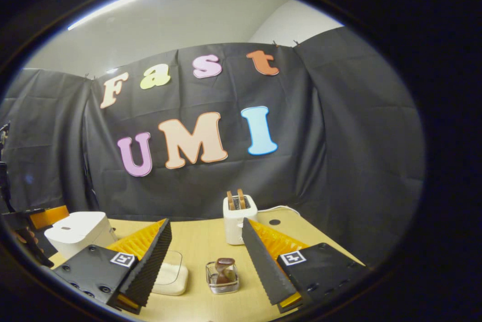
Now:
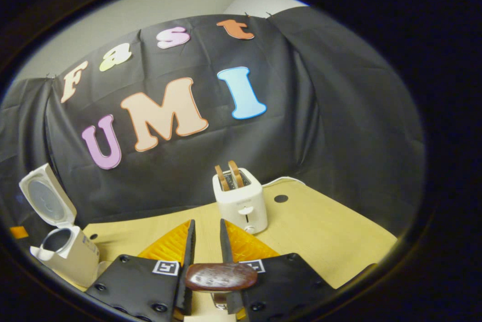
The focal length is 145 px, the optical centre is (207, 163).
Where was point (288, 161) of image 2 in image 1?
[288, 193]
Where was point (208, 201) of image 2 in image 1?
[216, 216]
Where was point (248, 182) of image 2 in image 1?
[249, 206]
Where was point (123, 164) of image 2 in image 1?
[152, 175]
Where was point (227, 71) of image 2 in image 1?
[250, 109]
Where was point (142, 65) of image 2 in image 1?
[178, 92]
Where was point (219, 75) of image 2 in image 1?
[242, 113]
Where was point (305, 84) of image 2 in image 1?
[317, 125]
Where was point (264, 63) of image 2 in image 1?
[283, 102]
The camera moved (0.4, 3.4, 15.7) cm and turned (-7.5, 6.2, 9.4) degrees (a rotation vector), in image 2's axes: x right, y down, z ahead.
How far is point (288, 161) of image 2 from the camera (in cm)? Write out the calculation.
Same point in image 1: (288, 193)
Lens distortion: too large to triangulate
Estimated depth ≈ 67.3 cm
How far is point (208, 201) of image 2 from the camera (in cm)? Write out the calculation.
Same point in image 1: (216, 216)
Lens distortion: too large to triangulate
Estimated depth ≈ 71.0 cm
